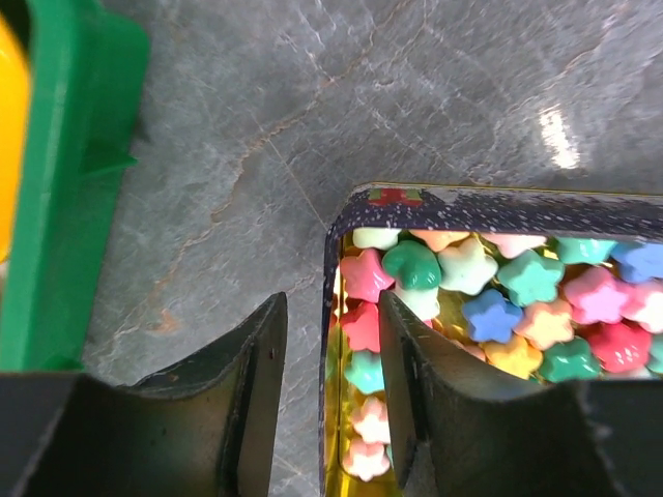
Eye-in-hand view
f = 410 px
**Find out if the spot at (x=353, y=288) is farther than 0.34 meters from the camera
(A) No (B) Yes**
A

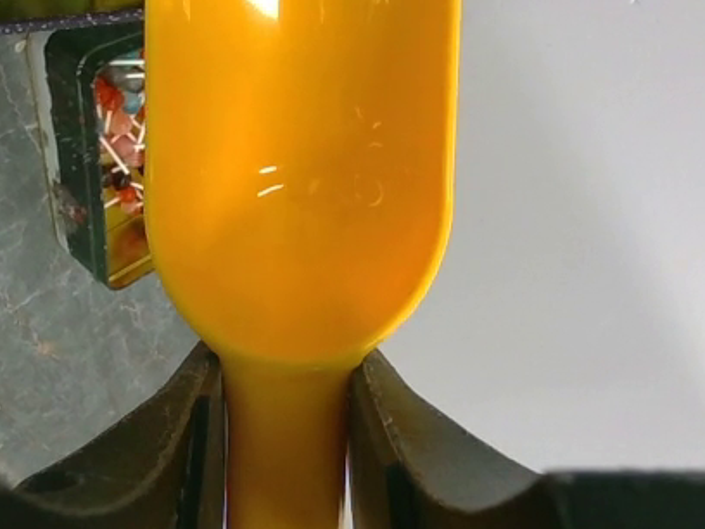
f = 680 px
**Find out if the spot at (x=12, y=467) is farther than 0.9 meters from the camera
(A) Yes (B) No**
B

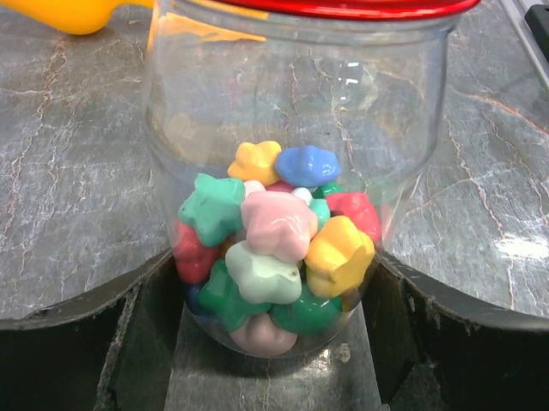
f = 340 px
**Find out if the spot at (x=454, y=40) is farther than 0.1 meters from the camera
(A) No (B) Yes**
B

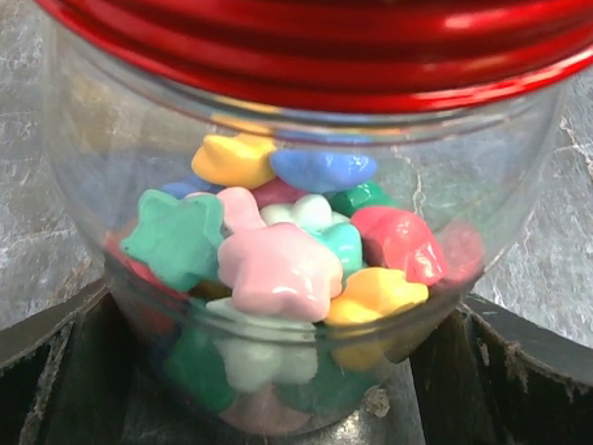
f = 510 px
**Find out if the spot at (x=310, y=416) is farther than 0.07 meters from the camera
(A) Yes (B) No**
A

